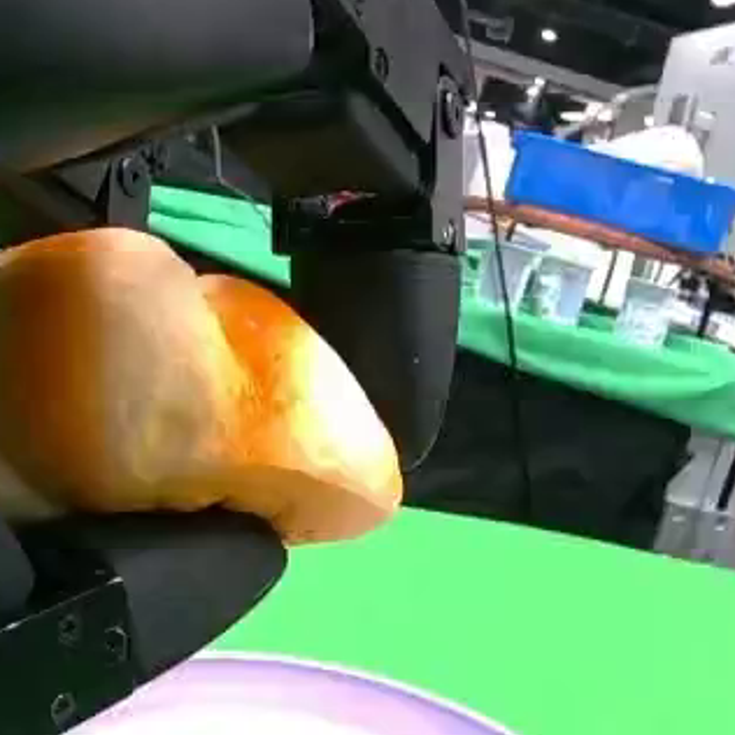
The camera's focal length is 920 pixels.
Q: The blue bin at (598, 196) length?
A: about 22.4 cm
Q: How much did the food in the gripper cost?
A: Can't tell from the photo.
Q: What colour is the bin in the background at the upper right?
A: The bin is blue.
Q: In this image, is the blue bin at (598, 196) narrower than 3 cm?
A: no
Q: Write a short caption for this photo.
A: Robot gripper holding a bread roll
